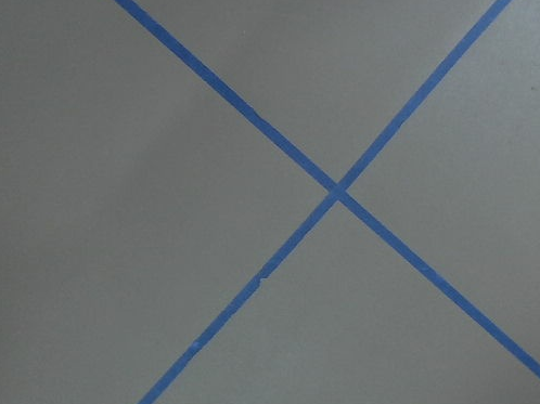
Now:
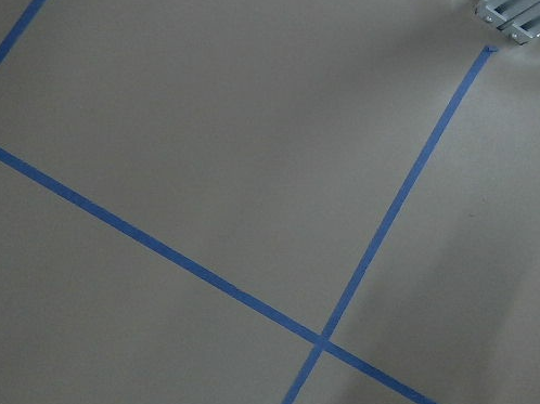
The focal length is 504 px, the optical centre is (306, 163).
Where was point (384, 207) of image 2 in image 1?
[438, 58]
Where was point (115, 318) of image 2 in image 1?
[119, 117]
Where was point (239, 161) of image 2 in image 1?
out of view
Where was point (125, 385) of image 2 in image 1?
[120, 190]
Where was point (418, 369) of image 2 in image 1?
[435, 242]
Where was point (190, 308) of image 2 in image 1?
[202, 123]
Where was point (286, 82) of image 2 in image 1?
out of view
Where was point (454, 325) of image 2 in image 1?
[485, 204]
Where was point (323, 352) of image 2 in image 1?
[337, 202]
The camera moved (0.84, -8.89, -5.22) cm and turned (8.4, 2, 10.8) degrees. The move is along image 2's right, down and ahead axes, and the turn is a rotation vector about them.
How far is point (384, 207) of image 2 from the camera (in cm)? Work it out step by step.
Same point in image 1: (438, 58)
Lens distortion: small
Without the rotation = (438, 58) rotated by (-8.4, -2, -10.8) degrees = (402, 113)
Parallax in y = 113 - 207 = -94 px
Pixels from centre = 113 - 163 = -50 px
Depth = (focal length * move down - pixels from centre * move ahead) / parallax = (504 * (-8.89) - (-50) * (-5.22)) / (-94) = (-4480.56 - 261) / (-94) = -4741.56 / (-94) = 50.4 cm
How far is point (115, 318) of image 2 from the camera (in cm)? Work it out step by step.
Same point in image 1: (119, 117)
Lens distortion: small
Without the rotation = (119, 117) rotated by (-8.4, -2, -10.8) degrees = (100, 229)
Parallax in y = 229 - 318 = -89 px
Pixels from centre = 229 - 163 = 66 px
Depth = (focal length * move down - pixels from centre * move ahead) / parallax = (504 * (-8.89) - 66 * (-5.22)) / (-89) = (-4480.56 - (-344.52)) / (-89) = -4136.04 / (-89) = 46.5 cm
